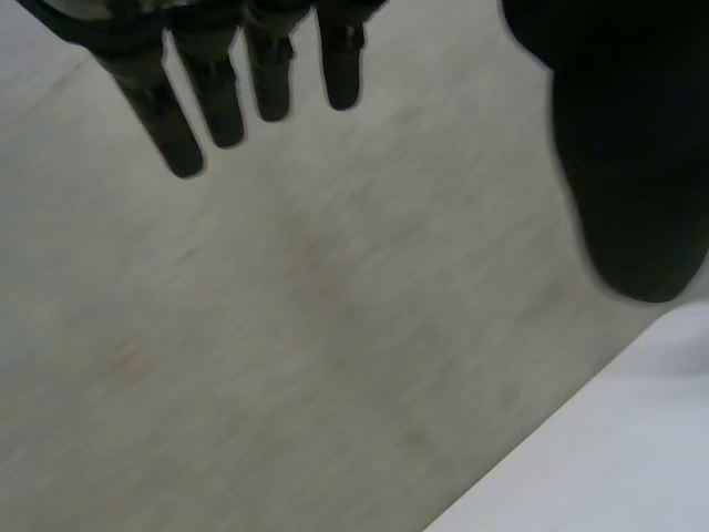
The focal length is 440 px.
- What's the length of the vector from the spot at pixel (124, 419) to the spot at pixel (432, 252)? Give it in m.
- 0.496 metres.
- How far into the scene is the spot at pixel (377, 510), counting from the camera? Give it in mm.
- 593 millimetres.
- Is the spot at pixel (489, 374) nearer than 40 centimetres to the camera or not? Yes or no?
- No.
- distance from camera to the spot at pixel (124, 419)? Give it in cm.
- 51.5 centimetres.
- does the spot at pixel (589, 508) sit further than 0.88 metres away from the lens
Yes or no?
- No.
